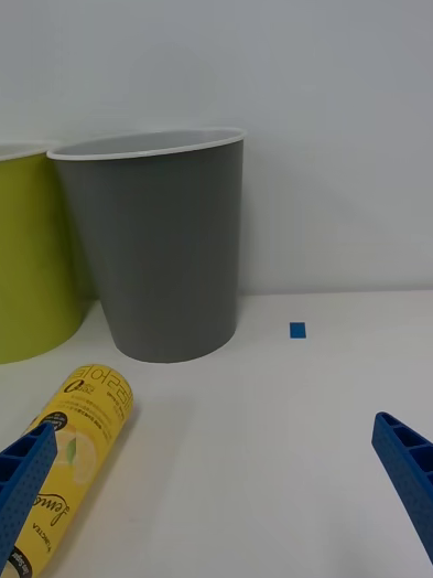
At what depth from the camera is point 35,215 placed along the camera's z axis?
1.509ft

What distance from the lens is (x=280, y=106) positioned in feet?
1.743

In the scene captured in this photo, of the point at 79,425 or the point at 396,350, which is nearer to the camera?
the point at 79,425

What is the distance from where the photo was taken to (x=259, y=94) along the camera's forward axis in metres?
0.527

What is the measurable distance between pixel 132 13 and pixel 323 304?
42.2 centimetres

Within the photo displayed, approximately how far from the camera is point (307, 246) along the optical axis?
60.7 cm

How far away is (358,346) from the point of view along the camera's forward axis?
0.491 metres

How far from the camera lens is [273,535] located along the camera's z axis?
0.287m

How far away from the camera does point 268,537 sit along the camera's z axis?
0.941ft

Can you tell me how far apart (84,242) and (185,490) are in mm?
260

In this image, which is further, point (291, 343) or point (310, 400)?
point (291, 343)

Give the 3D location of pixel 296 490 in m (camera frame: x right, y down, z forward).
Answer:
(0.061, 0.152, 0.320)

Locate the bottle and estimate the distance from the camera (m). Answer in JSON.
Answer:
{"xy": [79, 431], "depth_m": 0.313}

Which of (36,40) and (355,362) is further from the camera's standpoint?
(36,40)

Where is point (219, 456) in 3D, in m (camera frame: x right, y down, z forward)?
(0.003, 0.140, 0.356)

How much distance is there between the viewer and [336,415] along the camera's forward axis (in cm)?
39.2

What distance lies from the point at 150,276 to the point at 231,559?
0.256m

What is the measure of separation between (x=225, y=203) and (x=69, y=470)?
0.275 meters
